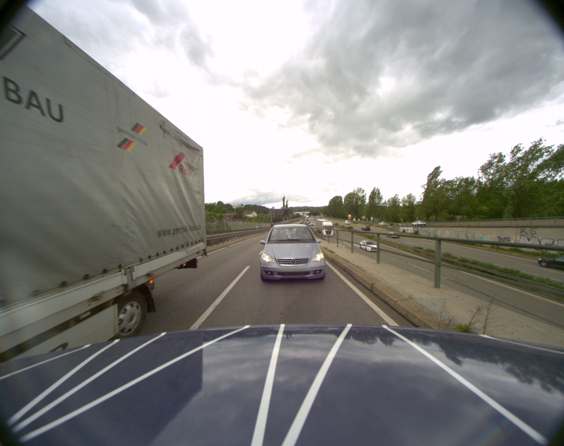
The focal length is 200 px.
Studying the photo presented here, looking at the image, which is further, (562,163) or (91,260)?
(562,163)

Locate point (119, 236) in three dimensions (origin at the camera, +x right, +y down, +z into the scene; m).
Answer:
(-1.88, 0.12, 2.28)

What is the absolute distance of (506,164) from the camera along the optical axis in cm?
4907

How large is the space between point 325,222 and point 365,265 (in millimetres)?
48150

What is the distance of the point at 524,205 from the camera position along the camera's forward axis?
1846 inches

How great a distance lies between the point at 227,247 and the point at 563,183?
52.4 metres

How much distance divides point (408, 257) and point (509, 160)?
41.3 meters

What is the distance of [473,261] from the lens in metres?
20.9

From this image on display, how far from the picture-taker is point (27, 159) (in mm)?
1453

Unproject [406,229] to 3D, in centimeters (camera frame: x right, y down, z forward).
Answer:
(3641, 119, 5830)

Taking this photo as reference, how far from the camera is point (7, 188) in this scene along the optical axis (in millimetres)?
1323

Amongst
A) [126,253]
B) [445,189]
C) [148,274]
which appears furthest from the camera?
[445,189]

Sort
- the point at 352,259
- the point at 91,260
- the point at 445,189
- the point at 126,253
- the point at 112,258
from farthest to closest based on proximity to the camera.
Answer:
the point at 445,189 → the point at 352,259 → the point at 126,253 → the point at 112,258 → the point at 91,260

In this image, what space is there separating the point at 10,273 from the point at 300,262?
4371 mm

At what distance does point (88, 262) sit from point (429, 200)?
72595 mm

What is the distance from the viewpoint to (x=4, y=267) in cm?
133

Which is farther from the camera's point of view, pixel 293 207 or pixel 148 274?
pixel 293 207

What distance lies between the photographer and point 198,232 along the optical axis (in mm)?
4447

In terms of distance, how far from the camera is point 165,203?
127 inches

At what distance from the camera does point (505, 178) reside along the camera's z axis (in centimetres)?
4411

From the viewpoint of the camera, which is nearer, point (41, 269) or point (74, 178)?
point (41, 269)

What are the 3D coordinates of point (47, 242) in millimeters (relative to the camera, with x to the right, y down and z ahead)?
(-1851, 137, 1554)

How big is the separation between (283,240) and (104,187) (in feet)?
17.1
